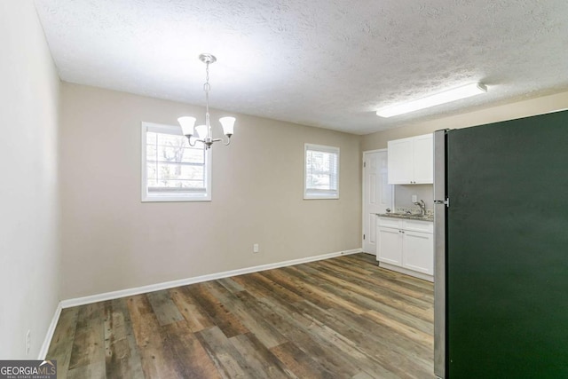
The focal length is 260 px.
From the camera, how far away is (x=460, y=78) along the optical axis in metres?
2.84

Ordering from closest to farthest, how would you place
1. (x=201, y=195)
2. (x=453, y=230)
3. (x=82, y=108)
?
(x=453, y=230) → (x=82, y=108) → (x=201, y=195)

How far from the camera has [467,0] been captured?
167cm

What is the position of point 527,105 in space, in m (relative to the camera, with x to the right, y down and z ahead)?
(3.29, -1.14, 3.48)

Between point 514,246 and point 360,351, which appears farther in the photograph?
point 360,351

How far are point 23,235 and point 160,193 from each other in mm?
2007

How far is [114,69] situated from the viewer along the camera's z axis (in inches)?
104

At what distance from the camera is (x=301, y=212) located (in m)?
4.90

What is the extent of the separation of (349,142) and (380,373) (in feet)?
14.6

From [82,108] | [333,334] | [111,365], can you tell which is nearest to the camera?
[111,365]

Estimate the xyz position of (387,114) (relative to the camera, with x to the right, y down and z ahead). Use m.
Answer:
(1.63, -1.19, 4.06)

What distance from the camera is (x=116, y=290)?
10.6 ft

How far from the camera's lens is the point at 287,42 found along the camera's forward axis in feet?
7.05

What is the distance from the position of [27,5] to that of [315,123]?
3.93 meters

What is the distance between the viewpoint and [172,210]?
360cm

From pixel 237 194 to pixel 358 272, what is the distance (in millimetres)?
2387

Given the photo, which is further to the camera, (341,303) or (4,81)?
(341,303)

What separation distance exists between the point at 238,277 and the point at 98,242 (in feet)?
6.28

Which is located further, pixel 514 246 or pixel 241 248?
pixel 241 248

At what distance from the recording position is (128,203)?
10.9 feet

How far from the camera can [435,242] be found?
165 cm

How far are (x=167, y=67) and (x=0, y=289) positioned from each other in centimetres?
221

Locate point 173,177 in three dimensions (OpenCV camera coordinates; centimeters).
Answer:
(-157, -18, 366)
